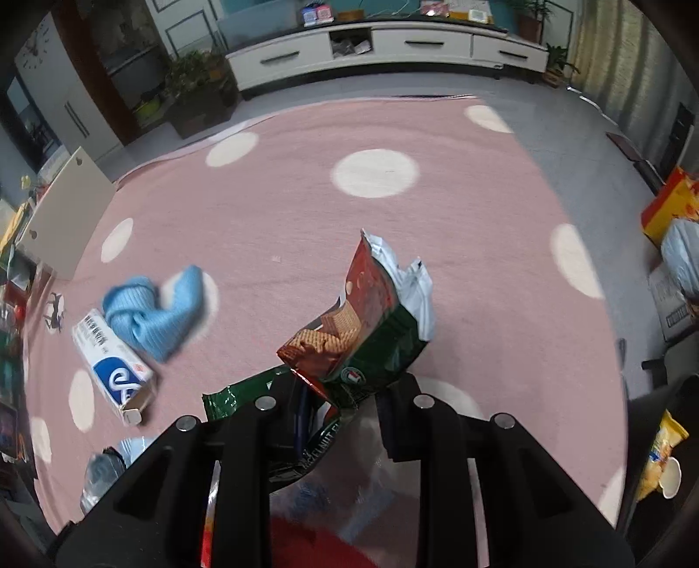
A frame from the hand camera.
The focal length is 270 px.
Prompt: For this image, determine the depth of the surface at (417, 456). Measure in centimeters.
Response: 6.5 cm

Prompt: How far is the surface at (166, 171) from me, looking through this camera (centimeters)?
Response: 29.5 cm

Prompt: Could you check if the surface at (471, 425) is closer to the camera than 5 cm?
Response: no

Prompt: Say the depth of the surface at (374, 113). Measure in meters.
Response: 0.267 m

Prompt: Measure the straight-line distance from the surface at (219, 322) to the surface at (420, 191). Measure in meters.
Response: 0.183 m

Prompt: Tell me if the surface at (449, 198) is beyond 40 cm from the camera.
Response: no

